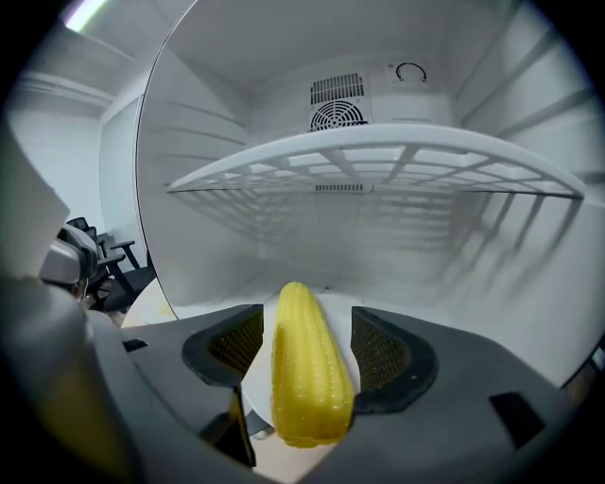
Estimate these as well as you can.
1. Work out how far pixel [339, 147] is from the camera's viewpoint. Give it in cm. Answer in a sentence.
Pixel [339, 147] sits about 4.9cm away.
2. For this image, determine the depth of pixel [402, 202]. Give it in cm. Tell me briefly.
Roughly 16.9cm.
3. camera to the round fan vent seen at [338, 115] distance pls
Give it in cm. Tell me briefly.
About 16.6cm.
